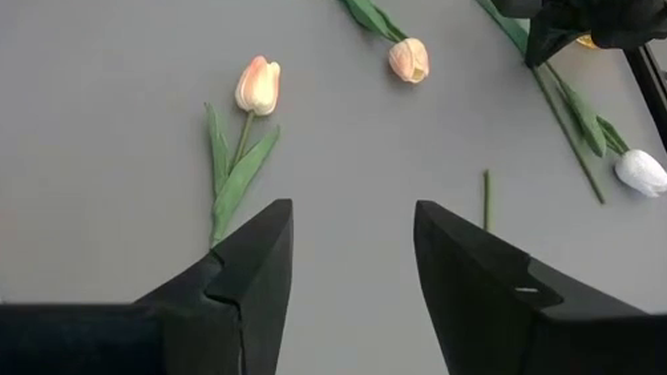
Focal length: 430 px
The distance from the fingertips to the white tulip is 0.40 m.
